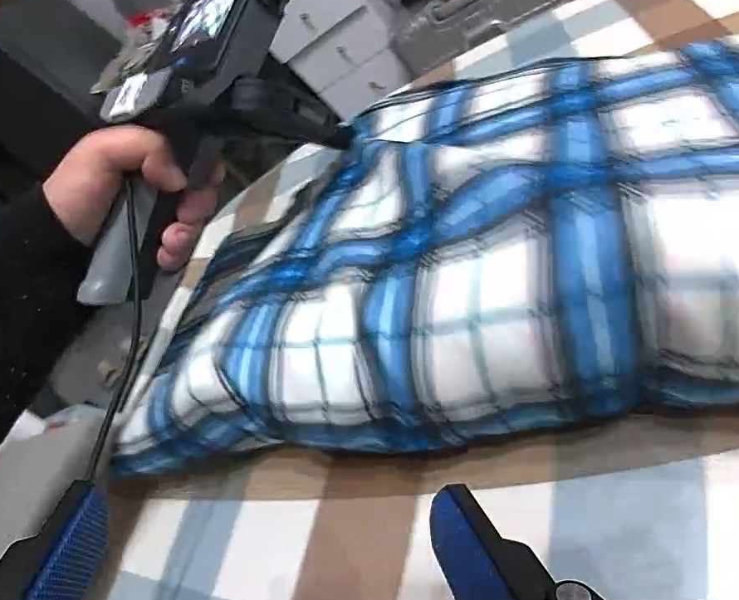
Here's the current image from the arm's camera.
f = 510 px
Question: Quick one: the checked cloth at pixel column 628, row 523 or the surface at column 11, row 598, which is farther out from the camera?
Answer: the checked cloth at pixel column 628, row 523

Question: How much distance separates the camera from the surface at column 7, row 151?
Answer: ~1717 mm

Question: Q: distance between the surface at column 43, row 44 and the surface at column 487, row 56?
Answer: ~1781 mm

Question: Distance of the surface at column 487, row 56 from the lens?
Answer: ~454 mm

